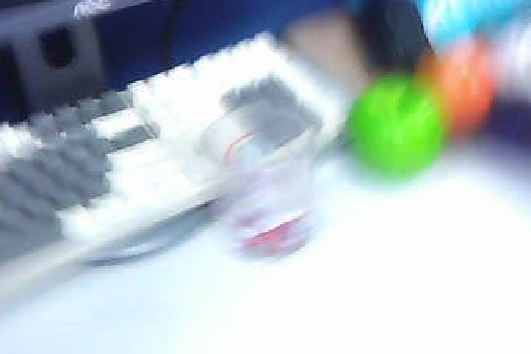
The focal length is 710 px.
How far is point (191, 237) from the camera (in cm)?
54.0
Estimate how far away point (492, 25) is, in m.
0.710
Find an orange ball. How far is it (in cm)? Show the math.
Position in the image: (459, 72)
Edges: (447, 48), (486, 116)
Size in pixels = sqrt((486 - 447)**2 + (116 - 48)**2) = 78 px
Physical size ~ 6.7 cm
Distance from the camera = focal length * physical size / size in pixels = 710 * 6.7 / 78 = 61.0 cm
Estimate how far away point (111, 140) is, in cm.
55.5
